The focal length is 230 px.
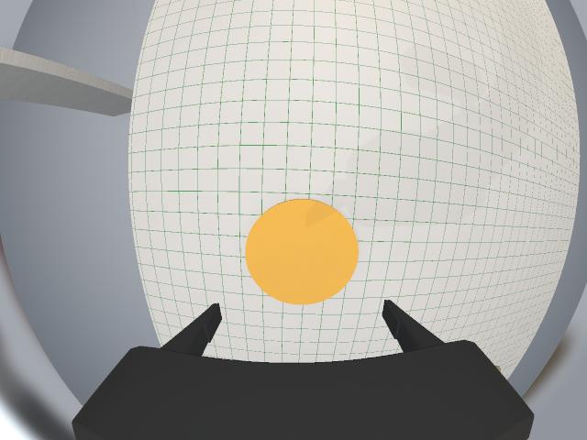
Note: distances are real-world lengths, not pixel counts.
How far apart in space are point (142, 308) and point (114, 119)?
4.313 ft

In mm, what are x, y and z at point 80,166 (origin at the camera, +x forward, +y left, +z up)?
(1112, 1536, 387)

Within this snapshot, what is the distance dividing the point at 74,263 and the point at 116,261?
62.4cm

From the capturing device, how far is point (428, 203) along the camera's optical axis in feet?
0.62

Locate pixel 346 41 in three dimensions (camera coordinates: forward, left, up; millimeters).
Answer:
(159, -47, 160)

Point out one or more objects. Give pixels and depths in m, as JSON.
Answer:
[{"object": "coaster", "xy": [302, 251], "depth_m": 0.197}]

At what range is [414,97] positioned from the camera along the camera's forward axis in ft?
0.55

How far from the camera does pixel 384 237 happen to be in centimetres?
19.7

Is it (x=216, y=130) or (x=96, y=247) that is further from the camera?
(x=96, y=247)

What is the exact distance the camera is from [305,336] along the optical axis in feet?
0.73

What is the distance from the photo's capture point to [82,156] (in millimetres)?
1096

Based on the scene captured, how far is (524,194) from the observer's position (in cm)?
18.1

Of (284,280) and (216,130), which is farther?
(284,280)

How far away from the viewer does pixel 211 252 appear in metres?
0.20

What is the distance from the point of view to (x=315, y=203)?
0.19 m

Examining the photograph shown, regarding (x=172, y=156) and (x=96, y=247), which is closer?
(x=172, y=156)

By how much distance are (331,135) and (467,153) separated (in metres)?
0.14

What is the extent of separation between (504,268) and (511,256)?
0.059ft
